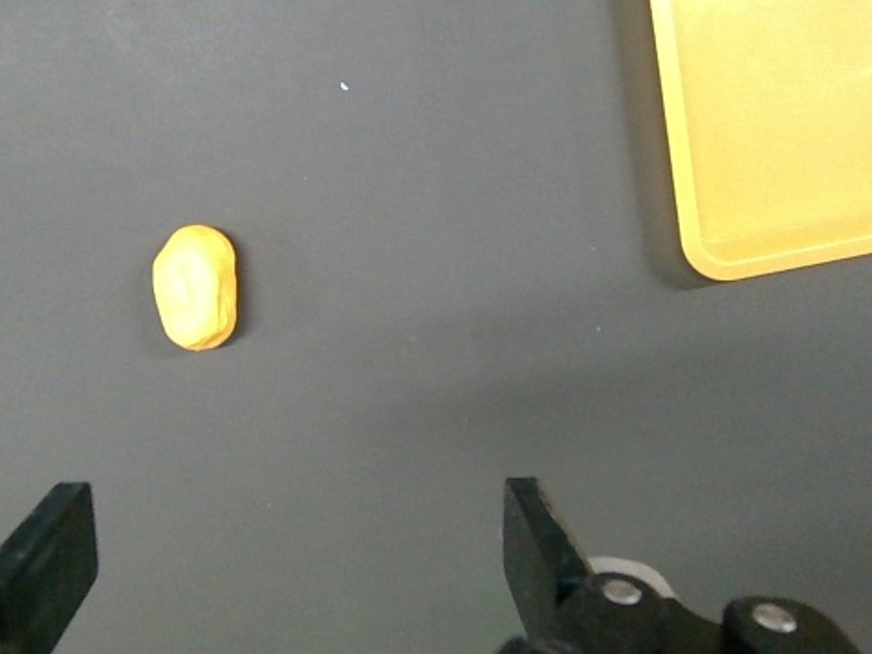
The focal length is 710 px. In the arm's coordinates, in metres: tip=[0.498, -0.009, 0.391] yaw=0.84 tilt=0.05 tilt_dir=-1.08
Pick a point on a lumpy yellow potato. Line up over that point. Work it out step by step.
Lumpy yellow potato: at (196, 288)
Where the gripper would land: (341, 271)
Gap right in the image ≈ -0.103 m
Gap up in the image ≈ -0.002 m
Image right, in the arm's axes = (cos(yaw), sin(yaw)) = (cos(0.84), sin(0.84)) = (0.667, 0.745)
Image up, in the arm's axes = (-sin(yaw), cos(yaw)) = (-0.745, 0.667)
Move = gap right × image right + gap up × image up = -0.103 × (0.667, 0.745) + (-0.002) × (-0.745, 0.667) = (-0.067, -0.078) m
Goal = tip + move = (0.498, -0.009) + (-0.067, -0.078) = (0.431, -0.087) m
Distance to move = √((-0.067)² + (-0.078)²) = 0.103 m
Already lined up (within 0.02 m)? 0.103 ≥ 0.02, so no
